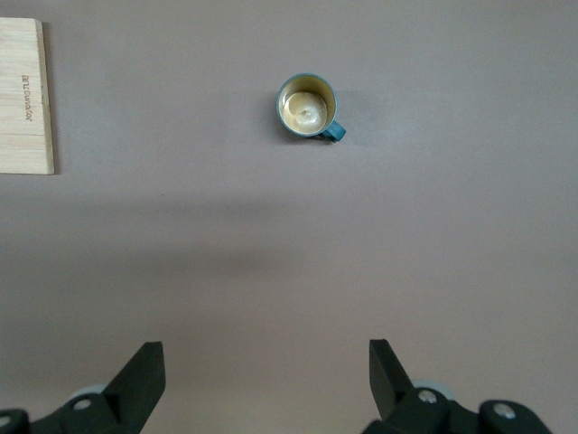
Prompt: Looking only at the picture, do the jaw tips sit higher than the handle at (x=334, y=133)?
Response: No.

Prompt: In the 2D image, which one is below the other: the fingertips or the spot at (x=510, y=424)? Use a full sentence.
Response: The spot at (x=510, y=424) appears below the fingertips in the 2D image.

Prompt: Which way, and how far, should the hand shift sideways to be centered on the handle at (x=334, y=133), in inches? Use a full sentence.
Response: To line the gripper up with the handle at (x=334, y=133), it needs to move 2.9 in to the right.

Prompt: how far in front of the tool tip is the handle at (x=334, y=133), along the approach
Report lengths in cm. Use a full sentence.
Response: Along where the gripper points, the separation between its tips and the handle at (x=334, y=133) is 34.3 cm.

